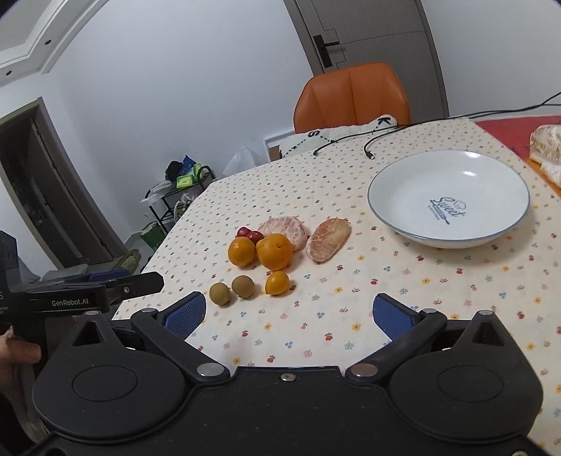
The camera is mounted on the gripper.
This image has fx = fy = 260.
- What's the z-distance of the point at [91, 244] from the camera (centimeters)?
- Roughly 245.9 centimeters from the viewpoint.
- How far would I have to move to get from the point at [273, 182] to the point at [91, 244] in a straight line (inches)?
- The distance is about 118.4 inches.
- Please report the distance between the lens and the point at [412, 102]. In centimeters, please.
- About 148.8 centimeters from the camera.
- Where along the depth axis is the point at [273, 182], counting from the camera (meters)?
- Close to 0.542 meters.
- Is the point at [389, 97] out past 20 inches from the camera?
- Yes.
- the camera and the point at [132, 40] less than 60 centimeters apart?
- No.
